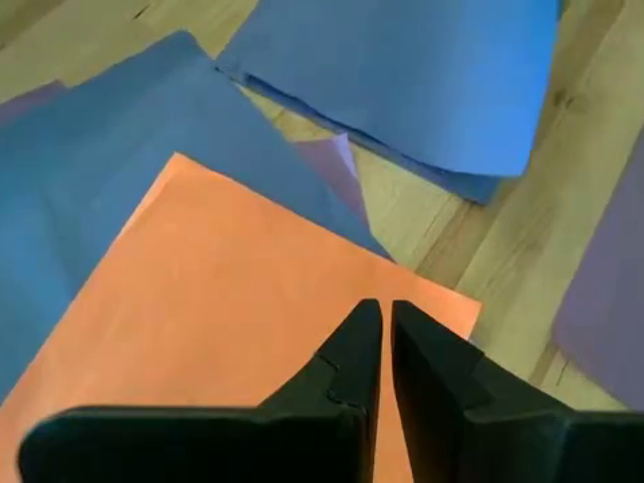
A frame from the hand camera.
Question: At what distance from the camera does the tilted orange sheet at pixel (216, 309) appear? Use inches.
Answer: 10.9

Question: Give the depth of point (78, 39) relative to the camera. Use inches.
Answer: 12.5

Question: What's the camera depth reading for point (431, 412)? Use inches.
Answer: 2.8

Question: Does point (10, 357) sit beyond the 4.2 inches mark from the camera?
Answer: yes

Question: Which is farther out, point (460, 138) or point (27, 295)?
Answer: point (460, 138)

Question: Judge whether point (24, 113) lies more than 7.6 inches away from the camera.
Answer: yes

Question: the depth at point (248, 401)? Use inches.
Answer: 10.3

